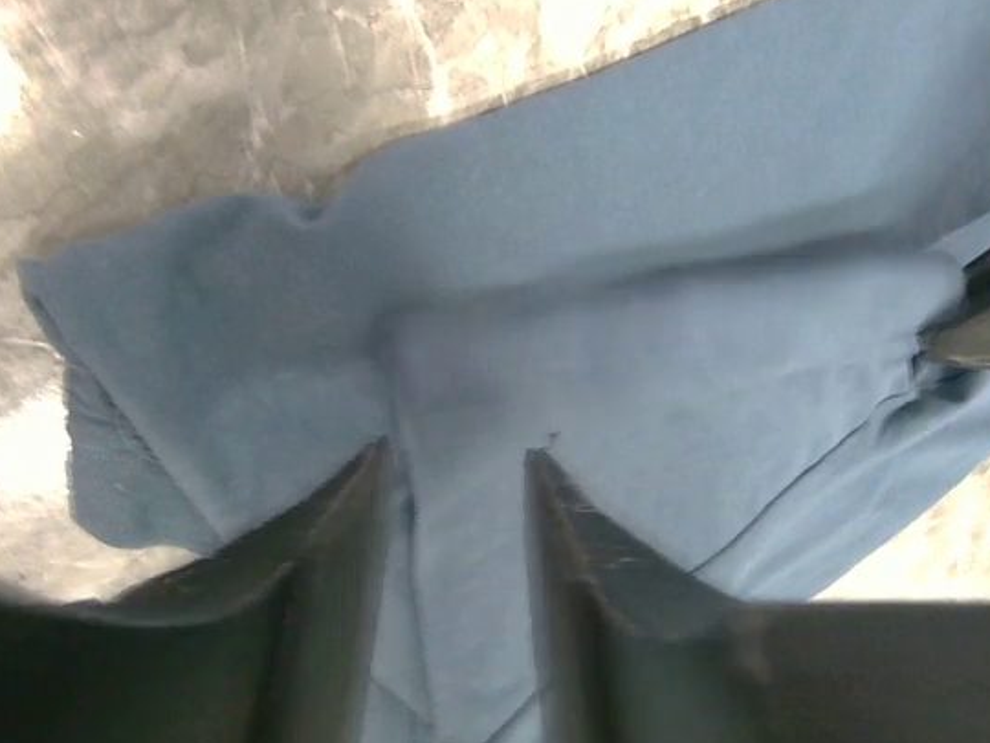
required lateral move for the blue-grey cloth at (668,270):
right
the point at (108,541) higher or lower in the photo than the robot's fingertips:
lower
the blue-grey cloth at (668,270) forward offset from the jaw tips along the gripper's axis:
3.6 in
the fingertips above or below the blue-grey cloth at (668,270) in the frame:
below
